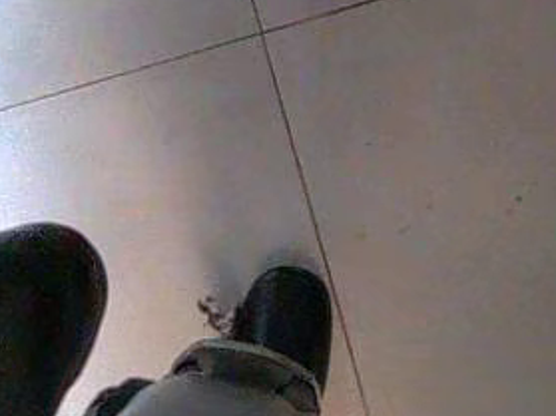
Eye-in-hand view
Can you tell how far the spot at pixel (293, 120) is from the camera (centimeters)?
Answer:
Approx. 61.5 cm
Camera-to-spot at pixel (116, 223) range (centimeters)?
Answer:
Approx. 63.2 cm
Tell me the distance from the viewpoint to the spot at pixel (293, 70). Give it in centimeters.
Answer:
Approx. 61.2 cm
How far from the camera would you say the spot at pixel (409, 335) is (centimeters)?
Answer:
Approx. 61.7 cm
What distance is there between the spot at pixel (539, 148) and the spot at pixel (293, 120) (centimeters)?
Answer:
Approx. 18.7 cm
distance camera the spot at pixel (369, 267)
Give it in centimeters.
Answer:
Approx. 61.7 cm
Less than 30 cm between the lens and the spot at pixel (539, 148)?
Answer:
No
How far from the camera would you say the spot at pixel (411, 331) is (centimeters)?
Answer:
Approx. 61.7 cm
